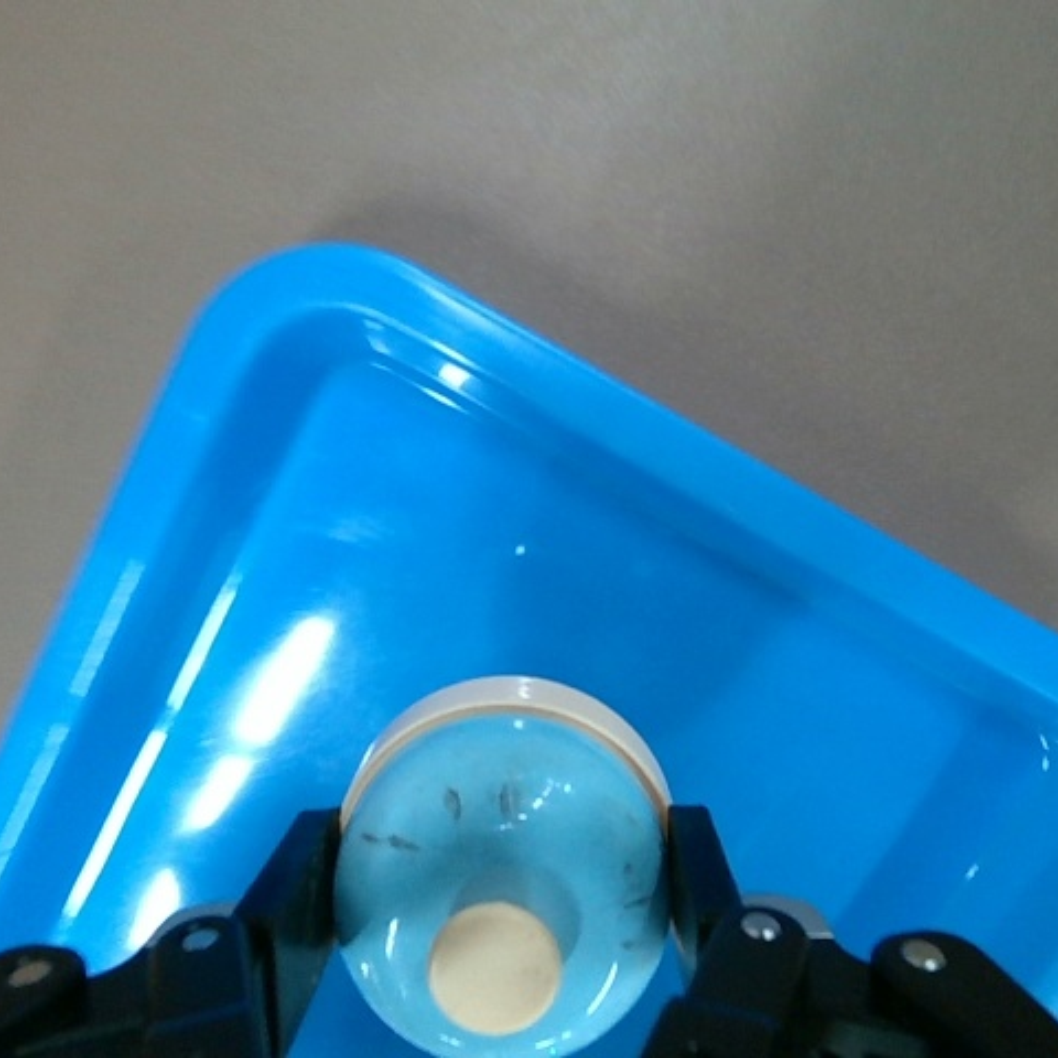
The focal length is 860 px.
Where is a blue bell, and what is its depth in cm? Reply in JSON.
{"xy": [497, 882], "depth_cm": 13.1}
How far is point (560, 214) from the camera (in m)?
0.205
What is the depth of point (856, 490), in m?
0.217
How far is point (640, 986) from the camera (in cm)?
13.9
